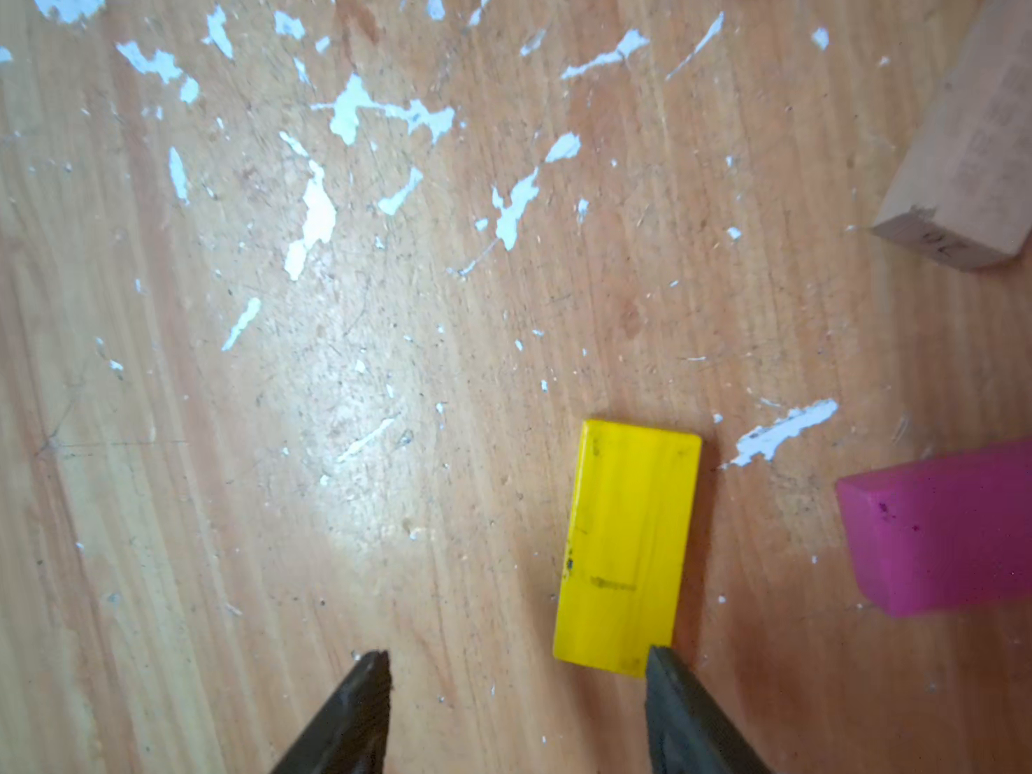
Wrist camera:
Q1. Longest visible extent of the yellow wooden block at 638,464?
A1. 6.0 centimeters

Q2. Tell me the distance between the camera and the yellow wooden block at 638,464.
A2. 11.9 centimeters

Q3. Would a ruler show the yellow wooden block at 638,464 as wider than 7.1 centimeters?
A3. Nope

